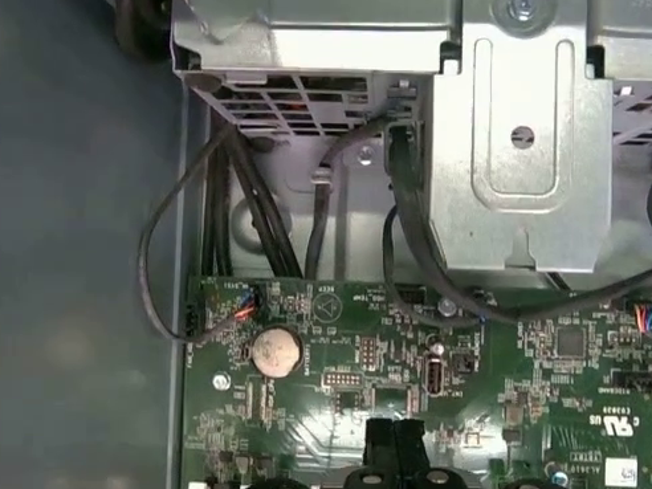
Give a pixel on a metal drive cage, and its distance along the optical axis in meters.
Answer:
(521, 110), 0.137 meters

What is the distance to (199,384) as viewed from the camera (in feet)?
0.751

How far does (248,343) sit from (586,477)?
0.152 metres

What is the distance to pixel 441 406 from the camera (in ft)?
0.715

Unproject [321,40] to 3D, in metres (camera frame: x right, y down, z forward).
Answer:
(-0.001, -0.056, 0.145)

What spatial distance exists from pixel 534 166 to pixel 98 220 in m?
0.127

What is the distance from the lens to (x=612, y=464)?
211 mm

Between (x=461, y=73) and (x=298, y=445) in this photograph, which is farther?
(x=298, y=445)

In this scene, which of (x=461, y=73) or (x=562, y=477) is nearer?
(x=461, y=73)

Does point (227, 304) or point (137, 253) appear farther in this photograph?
point (227, 304)

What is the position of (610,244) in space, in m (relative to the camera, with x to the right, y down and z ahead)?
(0.126, 0.000, 0.224)

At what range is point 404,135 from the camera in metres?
0.160

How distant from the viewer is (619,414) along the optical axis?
0.211 m

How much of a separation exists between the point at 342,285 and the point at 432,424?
69 millimetres

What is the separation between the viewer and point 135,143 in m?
0.182

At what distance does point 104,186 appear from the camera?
0.164 meters

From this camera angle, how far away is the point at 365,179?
23.6cm

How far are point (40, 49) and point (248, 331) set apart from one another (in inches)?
5.21
